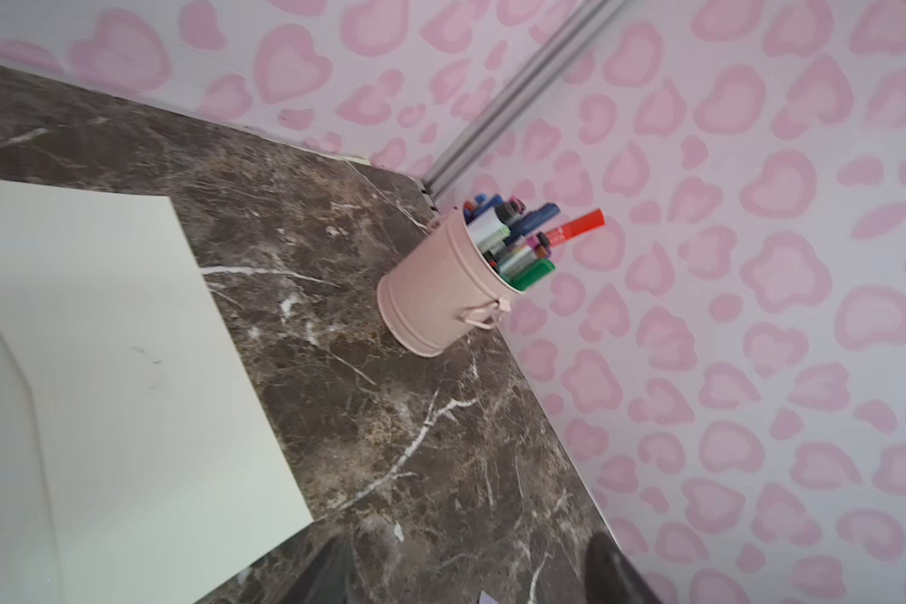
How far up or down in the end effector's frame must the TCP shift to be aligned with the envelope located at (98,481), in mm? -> 52 mm down.
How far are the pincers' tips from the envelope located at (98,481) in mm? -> 187 mm.
